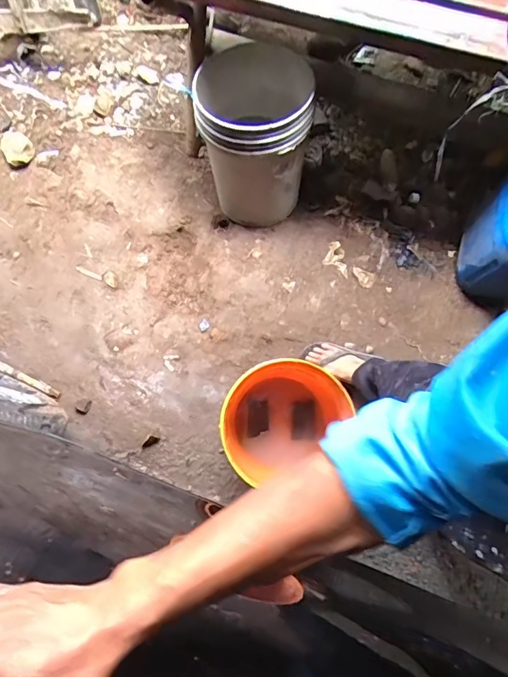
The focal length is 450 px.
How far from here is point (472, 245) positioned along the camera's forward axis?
1261mm

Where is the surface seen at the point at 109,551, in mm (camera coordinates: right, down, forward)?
(-196, 290, 617)

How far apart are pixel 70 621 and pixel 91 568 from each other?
33.2 centimetres

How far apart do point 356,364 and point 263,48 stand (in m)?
0.842

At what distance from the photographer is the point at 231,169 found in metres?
1.200

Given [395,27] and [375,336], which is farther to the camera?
[375,336]

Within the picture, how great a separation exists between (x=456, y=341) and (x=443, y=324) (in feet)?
0.273

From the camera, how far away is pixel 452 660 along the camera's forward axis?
612mm

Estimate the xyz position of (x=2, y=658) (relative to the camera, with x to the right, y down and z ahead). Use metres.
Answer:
(-0.153, 0.195, 0.276)

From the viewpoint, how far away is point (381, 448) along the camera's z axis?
313 mm

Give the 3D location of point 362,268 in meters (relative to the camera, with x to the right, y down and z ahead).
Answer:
(0.337, -0.218, 1.409)

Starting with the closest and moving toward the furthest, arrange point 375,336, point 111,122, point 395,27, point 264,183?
point 395,27 < point 264,183 < point 375,336 < point 111,122

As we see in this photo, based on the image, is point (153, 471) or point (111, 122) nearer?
point (153, 471)

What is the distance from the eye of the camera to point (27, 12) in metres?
1.446

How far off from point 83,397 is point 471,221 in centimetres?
124.8

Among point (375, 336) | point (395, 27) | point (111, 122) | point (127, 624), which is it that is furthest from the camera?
point (111, 122)

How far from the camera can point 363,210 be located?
1.466 metres

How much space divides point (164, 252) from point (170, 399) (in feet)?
1.544

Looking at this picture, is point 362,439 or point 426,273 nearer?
point 362,439

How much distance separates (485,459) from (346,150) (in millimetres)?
1408

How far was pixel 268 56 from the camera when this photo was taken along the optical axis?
3.497 feet

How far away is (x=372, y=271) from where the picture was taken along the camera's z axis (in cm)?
139.0

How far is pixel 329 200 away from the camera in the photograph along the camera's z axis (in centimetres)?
146.9
